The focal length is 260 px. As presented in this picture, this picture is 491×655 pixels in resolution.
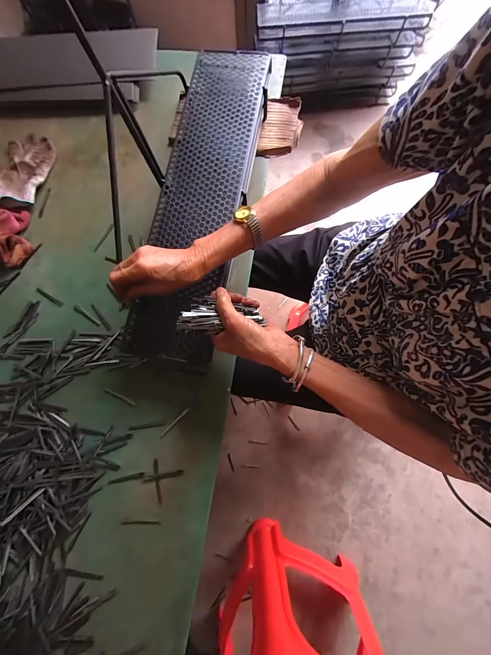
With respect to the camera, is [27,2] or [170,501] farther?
[27,2]

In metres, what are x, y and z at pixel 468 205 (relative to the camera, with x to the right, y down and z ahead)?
(0.161, -0.089, 0.189)

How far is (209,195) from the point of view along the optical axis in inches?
17.28

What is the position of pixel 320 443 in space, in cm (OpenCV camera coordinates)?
(27.8, 43.6, 96.9)

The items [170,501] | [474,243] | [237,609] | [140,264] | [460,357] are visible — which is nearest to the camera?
[474,243]

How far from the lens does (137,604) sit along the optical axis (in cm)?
37.7

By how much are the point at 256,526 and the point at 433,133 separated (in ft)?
3.67

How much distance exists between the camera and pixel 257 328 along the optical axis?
324 millimetres

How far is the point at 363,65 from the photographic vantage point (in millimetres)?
1089

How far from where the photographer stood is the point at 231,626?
772mm

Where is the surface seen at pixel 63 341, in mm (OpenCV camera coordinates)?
(-343, 28, 471)

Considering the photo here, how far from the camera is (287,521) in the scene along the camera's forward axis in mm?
923

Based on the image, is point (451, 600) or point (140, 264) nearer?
point (140, 264)

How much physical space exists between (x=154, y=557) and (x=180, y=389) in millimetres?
248

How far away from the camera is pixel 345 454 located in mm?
972

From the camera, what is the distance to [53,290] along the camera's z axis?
495mm

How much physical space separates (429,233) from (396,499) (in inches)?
42.32

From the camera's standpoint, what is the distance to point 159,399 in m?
0.45

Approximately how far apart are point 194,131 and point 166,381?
18.23 inches

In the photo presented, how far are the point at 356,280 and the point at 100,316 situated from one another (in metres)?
0.46

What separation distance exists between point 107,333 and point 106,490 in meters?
0.27

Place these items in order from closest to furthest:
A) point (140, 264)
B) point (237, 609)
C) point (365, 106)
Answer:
point (140, 264) → point (237, 609) → point (365, 106)
